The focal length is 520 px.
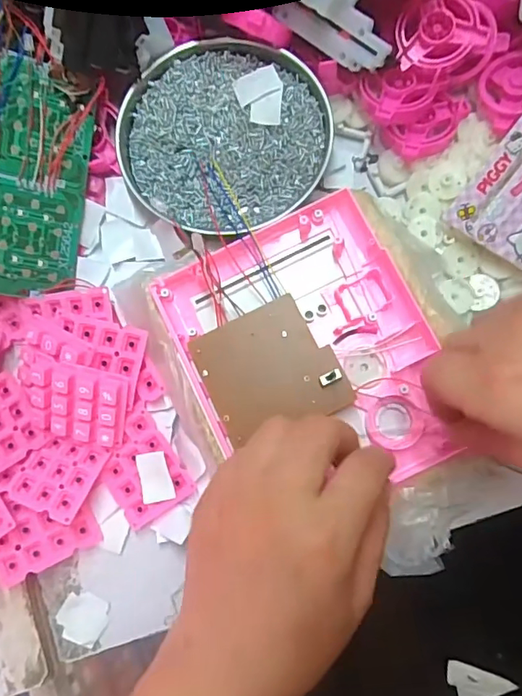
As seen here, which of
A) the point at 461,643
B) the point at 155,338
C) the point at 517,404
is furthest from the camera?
the point at 461,643

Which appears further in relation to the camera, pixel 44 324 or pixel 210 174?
pixel 210 174

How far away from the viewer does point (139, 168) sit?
0.350 meters

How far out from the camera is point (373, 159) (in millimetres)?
354

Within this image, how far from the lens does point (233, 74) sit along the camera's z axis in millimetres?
348

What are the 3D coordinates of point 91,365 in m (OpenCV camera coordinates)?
(-0.102, 0.010, 0.314)

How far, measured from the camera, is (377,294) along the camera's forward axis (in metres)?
0.308

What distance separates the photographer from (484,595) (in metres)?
0.367

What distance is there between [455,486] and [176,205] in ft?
0.806

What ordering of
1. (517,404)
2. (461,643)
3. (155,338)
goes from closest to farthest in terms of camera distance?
1. (517,404)
2. (155,338)
3. (461,643)

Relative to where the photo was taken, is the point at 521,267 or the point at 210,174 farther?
the point at 210,174

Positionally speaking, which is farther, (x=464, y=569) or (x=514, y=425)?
(x=464, y=569)

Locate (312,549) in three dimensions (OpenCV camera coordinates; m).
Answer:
(0.020, 0.078, 0.204)

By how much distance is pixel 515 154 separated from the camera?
311mm

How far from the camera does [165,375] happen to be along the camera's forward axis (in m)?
0.316

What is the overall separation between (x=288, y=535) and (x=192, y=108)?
0.285m

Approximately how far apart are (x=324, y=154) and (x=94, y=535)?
0.282 m

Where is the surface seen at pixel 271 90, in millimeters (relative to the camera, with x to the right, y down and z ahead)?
(7, -167, 339)

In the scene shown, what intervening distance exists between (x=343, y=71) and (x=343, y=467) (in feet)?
0.838

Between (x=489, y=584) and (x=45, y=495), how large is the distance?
1.005ft

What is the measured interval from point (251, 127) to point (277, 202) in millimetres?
53

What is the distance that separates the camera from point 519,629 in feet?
1.151

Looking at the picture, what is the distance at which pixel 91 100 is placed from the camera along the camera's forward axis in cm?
33.3
